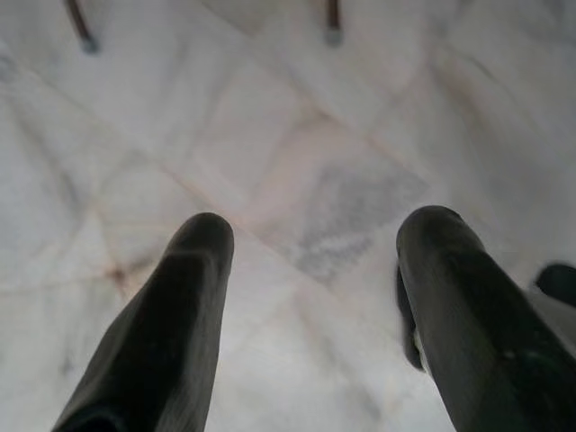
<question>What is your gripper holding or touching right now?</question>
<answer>There is nothing between the gripper's fingers, and it doesn't appear to be touching anything.</answer>
<question>How far does the camera sit from pixel (253, 367)? [cm] Answer in JSON.</question>
<answer>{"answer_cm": 63.3}</answer>
<question>depth of the floor seen at (297, 153)
[cm] Answer in JSON.</question>
<answer>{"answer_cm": 60.7}</answer>
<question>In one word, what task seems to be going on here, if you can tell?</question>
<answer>Unclear</answer>
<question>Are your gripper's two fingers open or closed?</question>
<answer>Open</answer>
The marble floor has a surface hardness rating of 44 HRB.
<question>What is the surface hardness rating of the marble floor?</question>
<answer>44 HRB</answer>
